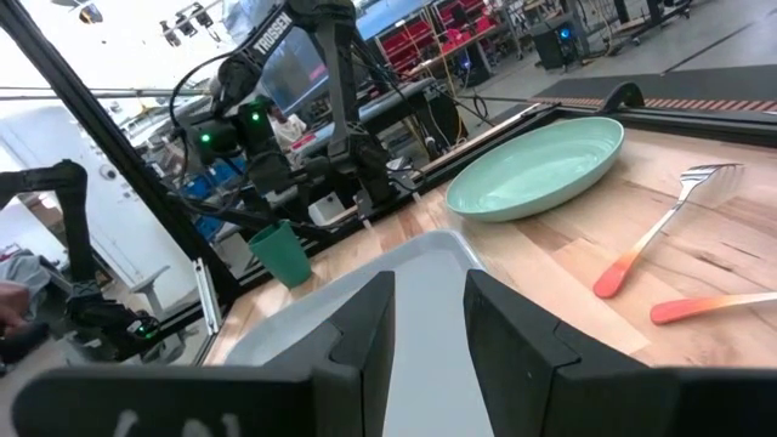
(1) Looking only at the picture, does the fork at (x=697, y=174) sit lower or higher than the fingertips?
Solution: Higher.
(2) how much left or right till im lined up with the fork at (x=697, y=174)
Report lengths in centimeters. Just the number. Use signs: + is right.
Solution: +29.3
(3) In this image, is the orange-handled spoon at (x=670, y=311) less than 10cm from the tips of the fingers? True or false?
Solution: False.
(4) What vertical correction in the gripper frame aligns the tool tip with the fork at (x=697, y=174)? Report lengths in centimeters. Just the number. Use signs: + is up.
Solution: -3.7
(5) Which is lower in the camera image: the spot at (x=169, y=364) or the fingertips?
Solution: The spot at (x=169, y=364).
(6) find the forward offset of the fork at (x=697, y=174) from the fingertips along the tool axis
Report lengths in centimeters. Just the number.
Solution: 28.5
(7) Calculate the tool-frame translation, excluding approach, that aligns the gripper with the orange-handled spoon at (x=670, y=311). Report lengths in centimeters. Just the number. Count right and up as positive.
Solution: +18.7, -10.2
